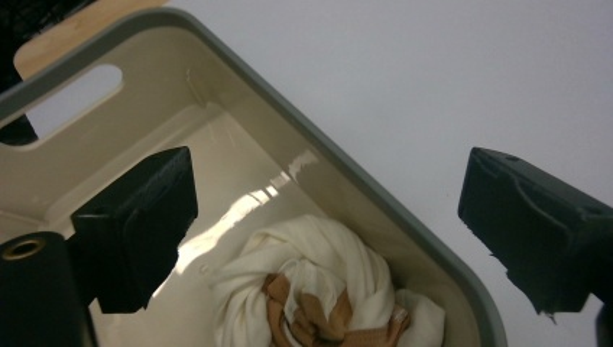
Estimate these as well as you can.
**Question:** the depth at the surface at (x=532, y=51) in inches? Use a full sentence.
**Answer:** The depth of the surface at (x=532, y=51) is 10.4 in.

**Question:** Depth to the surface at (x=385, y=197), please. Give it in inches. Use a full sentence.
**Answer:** The surface at (x=385, y=197) appears at a camera distance of 5.1 in.

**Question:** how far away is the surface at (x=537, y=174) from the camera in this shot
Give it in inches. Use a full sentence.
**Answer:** The distance between the lens and the surface at (x=537, y=174) is 3.0 in.

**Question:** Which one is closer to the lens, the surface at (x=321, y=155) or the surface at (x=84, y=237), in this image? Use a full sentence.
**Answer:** Between the surface at (x=321, y=155) and the surface at (x=84, y=237), the one closer to the camera is the surface at (x=84, y=237).

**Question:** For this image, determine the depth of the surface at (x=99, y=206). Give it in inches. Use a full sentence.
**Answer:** In this image, the depth of the surface at (x=99, y=206) is roughly 2.5 in.

